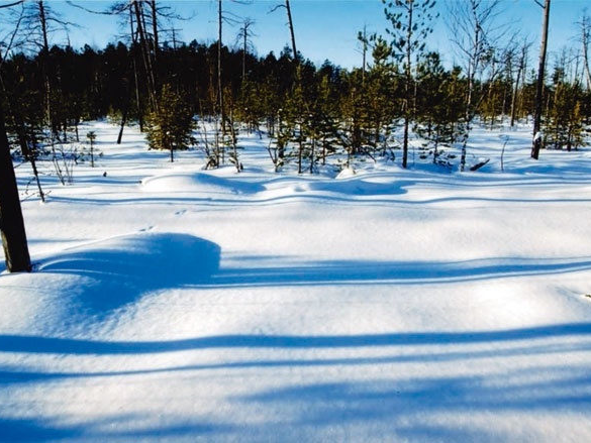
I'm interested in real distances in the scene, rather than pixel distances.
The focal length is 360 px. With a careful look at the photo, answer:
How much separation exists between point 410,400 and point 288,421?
85 cm

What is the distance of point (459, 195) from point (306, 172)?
6.63 metres

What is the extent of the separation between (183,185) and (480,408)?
26.9 ft

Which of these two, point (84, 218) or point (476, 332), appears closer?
point (476, 332)

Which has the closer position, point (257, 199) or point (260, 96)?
point (257, 199)

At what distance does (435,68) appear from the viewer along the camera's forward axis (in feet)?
45.3

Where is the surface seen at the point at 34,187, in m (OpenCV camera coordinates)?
(-7.11, -0.94, 9.84)

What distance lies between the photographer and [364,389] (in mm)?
2557

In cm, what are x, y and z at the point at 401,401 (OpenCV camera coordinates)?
(72, 122, 243)

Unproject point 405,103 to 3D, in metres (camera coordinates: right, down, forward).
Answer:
(4.47, -4.80, 14.57)

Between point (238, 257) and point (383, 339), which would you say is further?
point (238, 257)

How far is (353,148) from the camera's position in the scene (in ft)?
48.6

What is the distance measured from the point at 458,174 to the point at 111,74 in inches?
1790

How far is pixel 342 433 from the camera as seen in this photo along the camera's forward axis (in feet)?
7.19

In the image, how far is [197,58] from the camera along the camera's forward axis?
40.1 metres

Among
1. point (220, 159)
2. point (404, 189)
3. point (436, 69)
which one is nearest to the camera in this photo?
point (404, 189)

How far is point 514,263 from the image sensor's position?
4.70 m

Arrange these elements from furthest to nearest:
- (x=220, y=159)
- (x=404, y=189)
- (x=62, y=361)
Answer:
(x=220, y=159) → (x=404, y=189) → (x=62, y=361)

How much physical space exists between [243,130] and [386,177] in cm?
2139

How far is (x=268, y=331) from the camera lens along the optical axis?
10.9 feet

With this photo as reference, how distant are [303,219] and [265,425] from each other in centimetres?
451

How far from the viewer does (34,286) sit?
378cm

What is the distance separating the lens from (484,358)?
2876 mm
